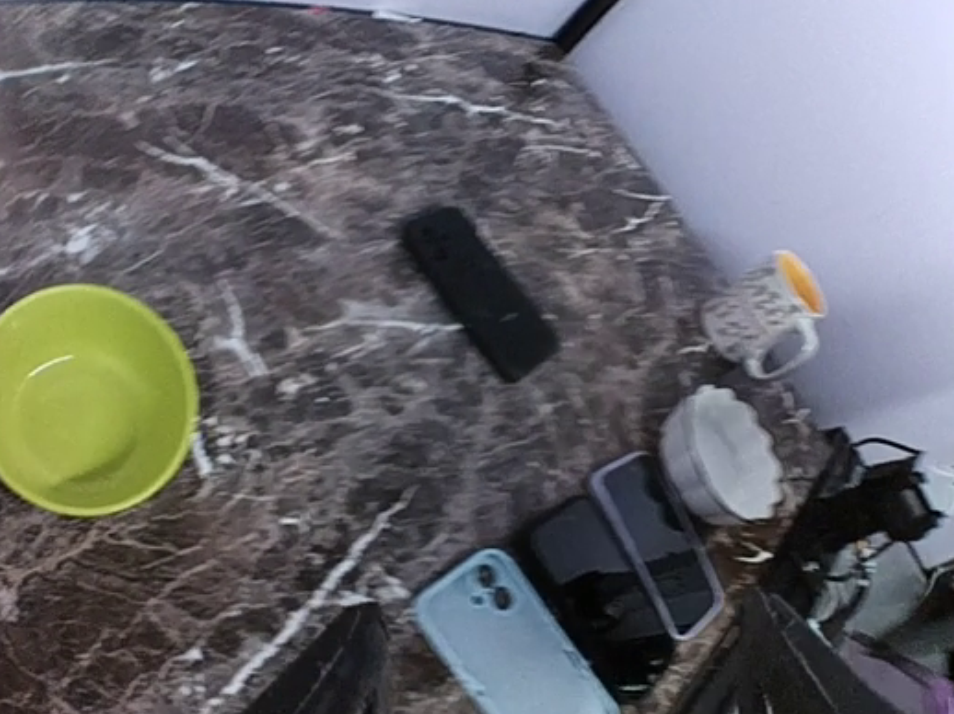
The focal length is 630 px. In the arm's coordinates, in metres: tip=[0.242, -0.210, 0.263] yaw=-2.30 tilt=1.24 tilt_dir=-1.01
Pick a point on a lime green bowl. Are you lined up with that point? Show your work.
Lime green bowl: pixel (83, 376)
Where the gripper would land, going straight down: (235, 685)
Error right in the picture: about -0.119 m
Error up in the picture: about 0.124 m
Picture right, in the arm's axes = (cos(yaw), sin(yaw)) = (cos(-2.30), sin(-2.30)) = (-0.666, -0.746)
Picture up, in the arm's axes = (-sin(yaw), cos(yaw)) = (0.746, -0.666)
Move = error right * picture right + error up * picture up = -0.119 * (-0.666, -0.746) + 0.124 * (0.746, -0.666) = (0.172, 0.006) m
Target = tip + move = (0.242, -0.210) + (0.172, 0.006) = (0.414, -0.204) m
Distance to move = sqrt(0.172^2 + 0.006^2) = 0.172 m
Lined up (within 0.02 m)? 0.172 >= 0.02, so no
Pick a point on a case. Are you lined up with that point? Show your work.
Case: pixel (501, 643)
Where the gripper would land, going straight down: (235, 685)
Error right in the picture: about 0.155 m
Error up in the picture: about 0.053 m
Picture right, in the arm's axes = (cos(yaw), sin(yaw)) = (cos(-2.30), sin(-2.30)) = (-0.666, -0.746)
Picture up, in the arm's axes = (-sin(yaw), cos(yaw)) = (0.746, -0.666)
Move = error right * picture right + error up * picture up = 0.155 * (-0.666, -0.746) + 0.053 * (0.746, -0.666) = (-0.064, -0.151) m
Target = tip + move = (0.242, -0.210) + (-0.064, -0.151) = (0.178, -0.361) m
Distance to move = sqrt((-0.064)^2 + (-0.151)^2) = 0.164 m
Lined up (within 0.02 m)? 0.164 >= 0.02, so no
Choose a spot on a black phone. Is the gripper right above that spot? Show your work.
Black phone: pixel (571, 556)
Where the gripper would land, going straight down: (235, 685)
Error right in the picture: about 0.205 m
Error up in the picture: about 0.119 m
Picture right, in the arm's axes = (cos(yaw), sin(yaw)) = (cos(-2.30), sin(-2.30)) = (-0.666, -0.746)
Picture up, in the arm's axes = (-sin(yaw), cos(yaw)) = (0.746, -0.666)
Move = error right * picture right + error up * picture up = 0.205 * (-0.666, -0.746) + 0.119 * (0.746, -0.666) = (-0.048, -0.232) m
Target = tip + move = (0.242, -0.210) + (-0.048, -0.232) = (0.194, -0.442) m
Distance to move = sqrt((-0.048)^2 + (-0.232)^2) = 0.237 m
Lined up (within 0.02 m)? 0.237 >= 0.02, so no
